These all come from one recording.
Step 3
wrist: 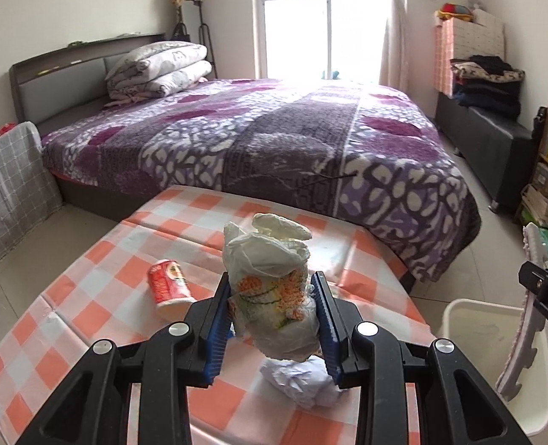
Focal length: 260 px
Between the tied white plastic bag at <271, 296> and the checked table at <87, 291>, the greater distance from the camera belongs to the checked table.
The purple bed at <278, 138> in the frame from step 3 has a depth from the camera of 23 inches.
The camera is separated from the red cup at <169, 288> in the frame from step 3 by 12 inches.
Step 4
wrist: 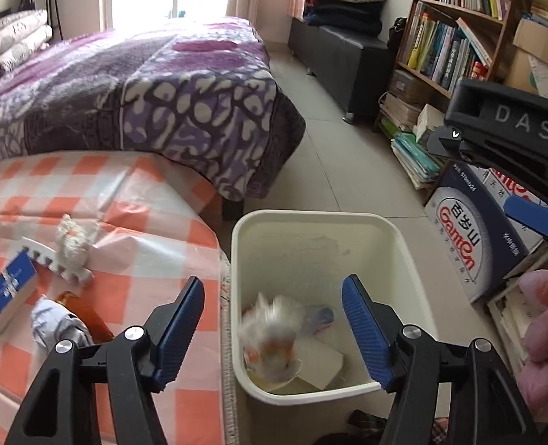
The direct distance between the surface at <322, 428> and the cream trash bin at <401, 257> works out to 13 inches.
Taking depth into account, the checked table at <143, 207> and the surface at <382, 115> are 42 inches apart.
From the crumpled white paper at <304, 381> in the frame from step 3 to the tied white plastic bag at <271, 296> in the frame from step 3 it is 7 inches.
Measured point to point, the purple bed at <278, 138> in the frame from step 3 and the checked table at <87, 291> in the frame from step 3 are 20 inches apart.
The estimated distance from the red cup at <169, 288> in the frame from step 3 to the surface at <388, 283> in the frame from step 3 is 13 inches.
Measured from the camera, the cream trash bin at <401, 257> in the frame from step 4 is 12 inches away.
